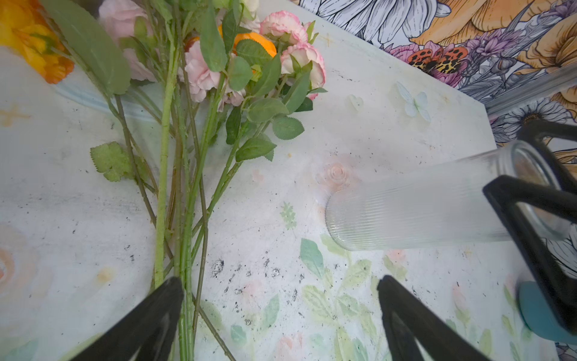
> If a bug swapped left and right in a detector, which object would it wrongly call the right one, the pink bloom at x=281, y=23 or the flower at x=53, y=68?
The flower
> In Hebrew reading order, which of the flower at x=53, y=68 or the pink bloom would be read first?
The pink bloom
